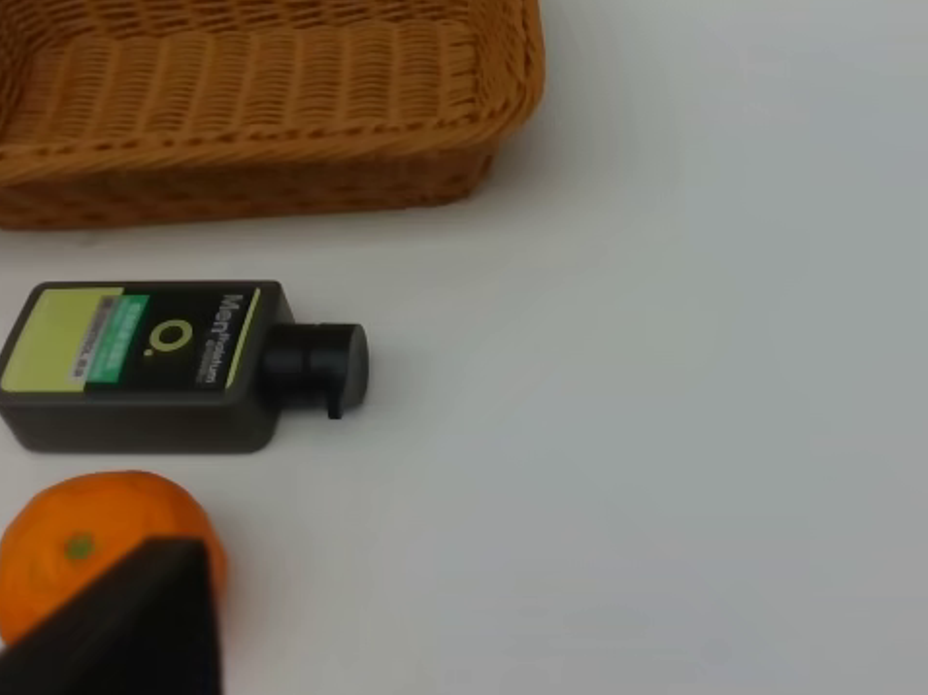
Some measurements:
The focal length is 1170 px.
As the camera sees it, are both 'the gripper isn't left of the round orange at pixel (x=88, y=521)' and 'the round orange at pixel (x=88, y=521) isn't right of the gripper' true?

yes

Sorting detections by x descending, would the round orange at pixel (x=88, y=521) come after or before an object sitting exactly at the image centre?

after

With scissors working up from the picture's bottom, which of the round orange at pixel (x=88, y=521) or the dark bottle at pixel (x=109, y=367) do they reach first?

the round orange

